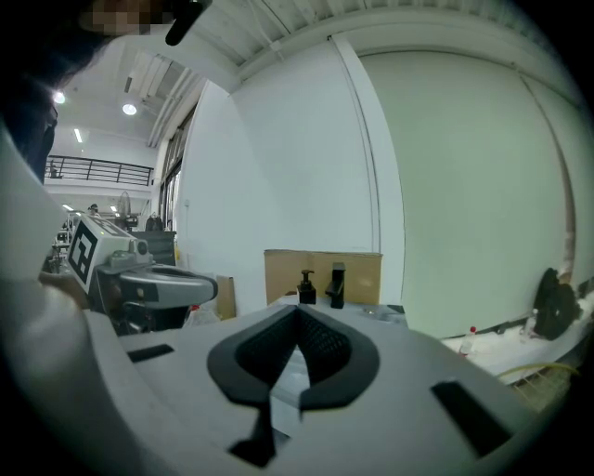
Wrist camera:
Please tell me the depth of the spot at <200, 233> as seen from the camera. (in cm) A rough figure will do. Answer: It's about 125 centimetres away.
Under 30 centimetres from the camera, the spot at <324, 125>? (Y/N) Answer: N
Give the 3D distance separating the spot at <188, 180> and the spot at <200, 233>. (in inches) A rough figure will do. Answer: Looks like 32 inches.
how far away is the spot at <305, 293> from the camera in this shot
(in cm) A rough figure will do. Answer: It's about 52 centimetres away.
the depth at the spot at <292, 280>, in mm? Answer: Roughly 700 millimetres.
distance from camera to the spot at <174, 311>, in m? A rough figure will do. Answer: It's about 0.12 metres away.
